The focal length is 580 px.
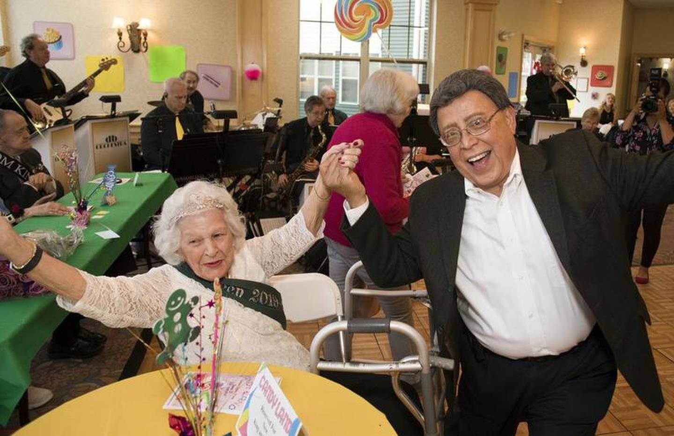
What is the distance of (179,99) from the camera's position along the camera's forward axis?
17.4ft

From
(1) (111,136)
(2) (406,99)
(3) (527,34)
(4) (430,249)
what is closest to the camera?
(4) (430,249)

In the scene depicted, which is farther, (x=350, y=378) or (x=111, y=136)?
(x=111, y=136)

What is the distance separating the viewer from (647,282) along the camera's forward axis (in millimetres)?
4758

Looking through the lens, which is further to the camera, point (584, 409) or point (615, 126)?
point (615, 126)

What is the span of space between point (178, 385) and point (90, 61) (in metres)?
7.42

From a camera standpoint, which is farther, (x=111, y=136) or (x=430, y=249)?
(x=111, y=136)

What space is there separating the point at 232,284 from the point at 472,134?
87 cm

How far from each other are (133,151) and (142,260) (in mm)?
2086

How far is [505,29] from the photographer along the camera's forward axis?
34.9ft

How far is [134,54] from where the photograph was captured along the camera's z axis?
25.8 feet

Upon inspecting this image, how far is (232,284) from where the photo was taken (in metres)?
1.86

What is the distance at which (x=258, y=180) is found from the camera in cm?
569

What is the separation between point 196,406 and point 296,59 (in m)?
8.18

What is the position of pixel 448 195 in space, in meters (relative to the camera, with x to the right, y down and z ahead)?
(0.34, -0.07, 1.78)

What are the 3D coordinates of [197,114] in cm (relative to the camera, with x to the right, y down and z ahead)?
(-134, -99, 561)

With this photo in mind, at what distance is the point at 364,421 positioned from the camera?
4.54ft

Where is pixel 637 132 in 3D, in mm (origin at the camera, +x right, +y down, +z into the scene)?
(2306, -657, 4477)

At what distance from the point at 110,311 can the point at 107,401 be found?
304 mm

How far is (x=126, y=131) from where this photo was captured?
189 inches

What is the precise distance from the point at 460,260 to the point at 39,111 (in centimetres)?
411

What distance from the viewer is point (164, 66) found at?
802 centimetres

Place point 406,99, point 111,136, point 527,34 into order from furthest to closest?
point 527,34 → point 111,136 → point 406,99
